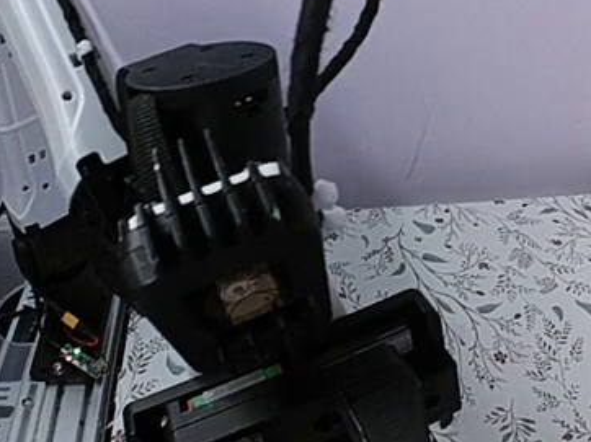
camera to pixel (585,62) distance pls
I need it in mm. Somewhere near 673 mm.
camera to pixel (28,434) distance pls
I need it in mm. Somewhere near 450 mm.
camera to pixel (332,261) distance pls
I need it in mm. Somewhere near 636 mm.
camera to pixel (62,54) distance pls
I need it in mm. Somewhere near 273 mm.
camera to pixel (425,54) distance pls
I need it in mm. Somewhere near 664 mm.
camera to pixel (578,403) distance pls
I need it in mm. Somewhere near 449 mm.
